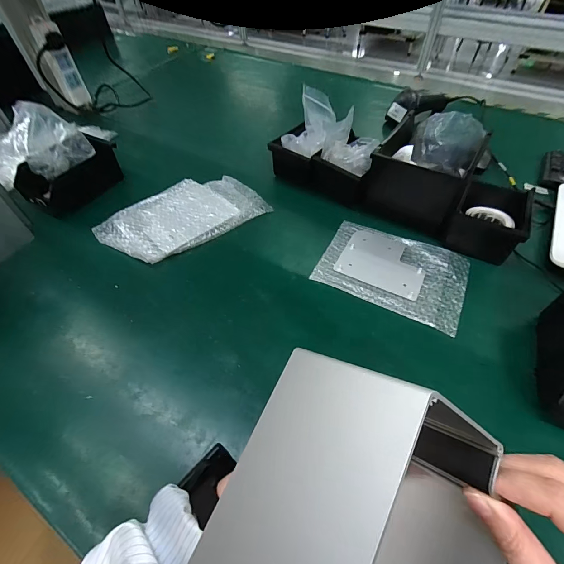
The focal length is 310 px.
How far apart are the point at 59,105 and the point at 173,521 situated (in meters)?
1.089

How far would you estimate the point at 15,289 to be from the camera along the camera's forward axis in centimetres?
53.5

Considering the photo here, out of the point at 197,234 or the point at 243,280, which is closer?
the point at 243,280

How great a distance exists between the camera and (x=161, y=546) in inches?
9.68

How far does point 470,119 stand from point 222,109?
2.274 feet

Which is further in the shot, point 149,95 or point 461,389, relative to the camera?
point 149,95

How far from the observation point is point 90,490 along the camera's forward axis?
32.9 centimetres

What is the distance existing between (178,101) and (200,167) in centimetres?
33.8

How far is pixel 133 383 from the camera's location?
16.02 inches

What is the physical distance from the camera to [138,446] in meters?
0.355

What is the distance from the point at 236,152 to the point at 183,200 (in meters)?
0.274

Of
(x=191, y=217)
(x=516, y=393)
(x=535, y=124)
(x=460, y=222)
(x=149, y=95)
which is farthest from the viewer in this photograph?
(x=149, y=95)

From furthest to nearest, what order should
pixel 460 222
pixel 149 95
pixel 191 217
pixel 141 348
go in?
pixel 149 95, pixel 191 217, pixel 460 222, pixel 141 348

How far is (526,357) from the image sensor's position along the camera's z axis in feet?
1.346

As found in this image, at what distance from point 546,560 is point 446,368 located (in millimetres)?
253

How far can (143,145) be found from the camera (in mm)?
798

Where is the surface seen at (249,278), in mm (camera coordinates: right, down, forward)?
(-52, -5, 509)

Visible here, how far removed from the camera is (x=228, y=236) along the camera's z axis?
0.575 m

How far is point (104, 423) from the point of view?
1.211 ft

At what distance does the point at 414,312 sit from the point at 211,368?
29.6 cm

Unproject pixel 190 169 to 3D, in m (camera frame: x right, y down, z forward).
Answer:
(-0.216, -0.265, 0.745)

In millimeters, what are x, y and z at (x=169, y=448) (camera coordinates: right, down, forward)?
(-127, 188, 354)
